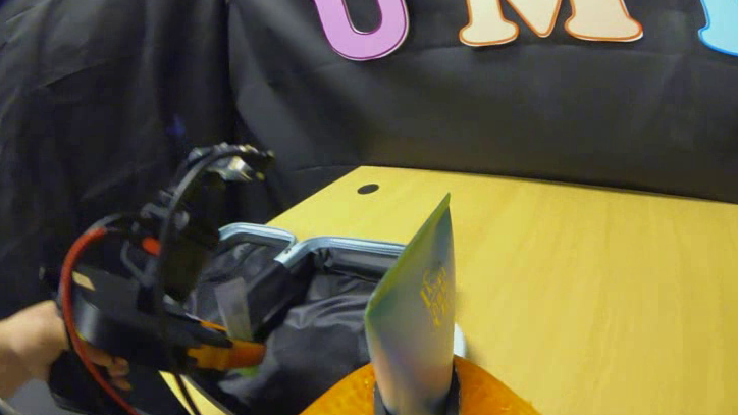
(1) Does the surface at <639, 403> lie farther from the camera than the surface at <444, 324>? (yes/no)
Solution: Yes.
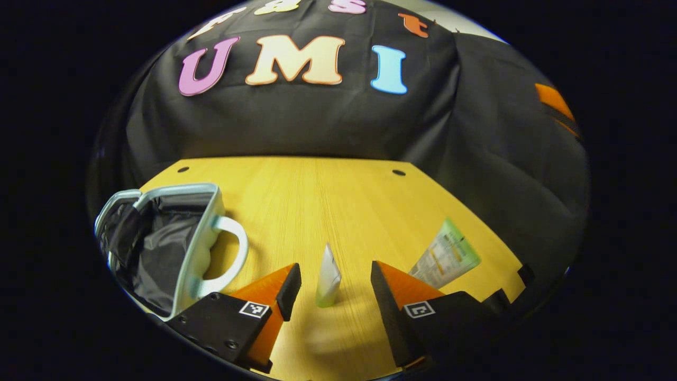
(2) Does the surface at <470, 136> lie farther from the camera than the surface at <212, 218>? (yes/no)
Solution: Yes.
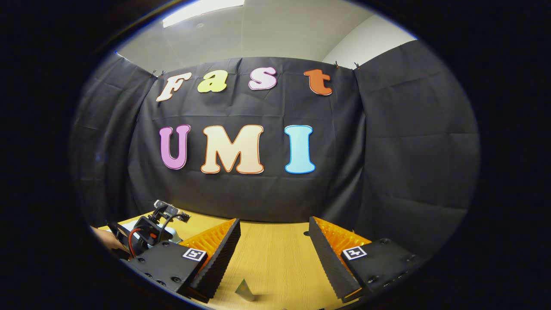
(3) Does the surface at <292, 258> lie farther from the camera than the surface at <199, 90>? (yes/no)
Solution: No.
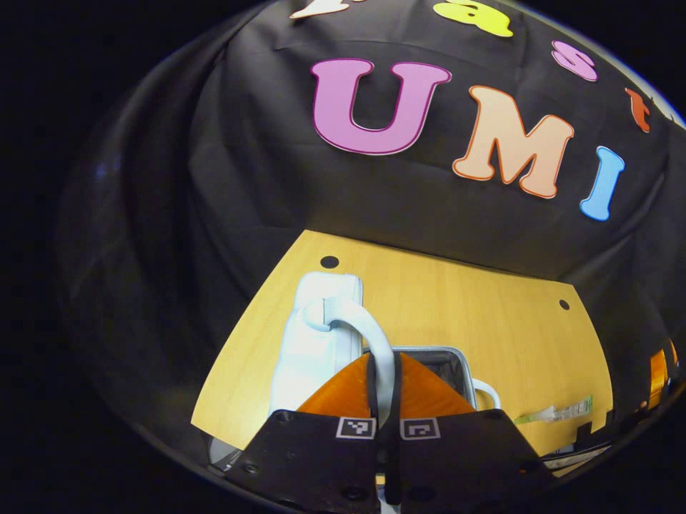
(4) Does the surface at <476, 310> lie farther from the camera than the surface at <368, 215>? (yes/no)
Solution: No.
